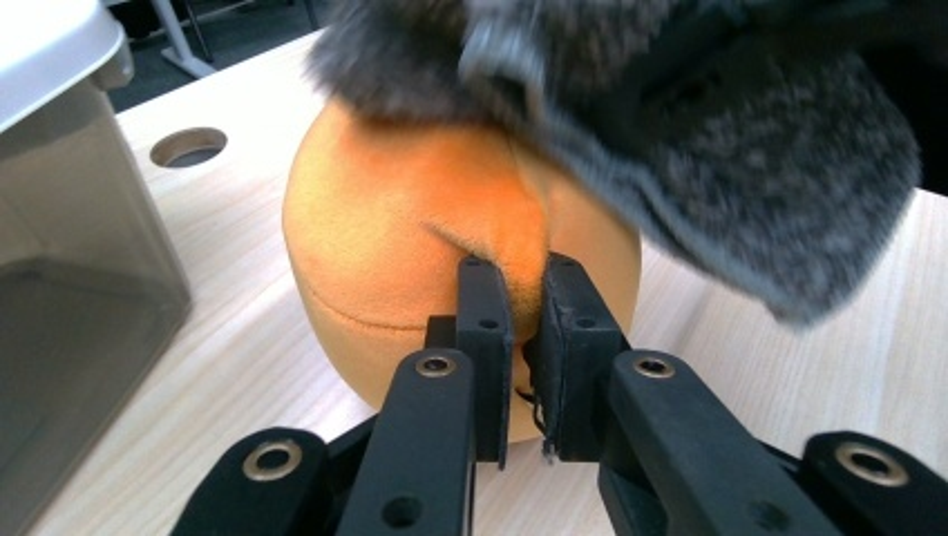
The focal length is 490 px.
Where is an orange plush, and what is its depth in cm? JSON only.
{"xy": [412, 195], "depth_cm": 9.8}
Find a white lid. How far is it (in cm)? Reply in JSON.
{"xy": [61, 34], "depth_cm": 13.6}
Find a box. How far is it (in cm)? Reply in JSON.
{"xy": [92, 284], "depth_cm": 17.7}
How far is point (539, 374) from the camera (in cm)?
9.2
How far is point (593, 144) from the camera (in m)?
0.11
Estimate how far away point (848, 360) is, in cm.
22.0
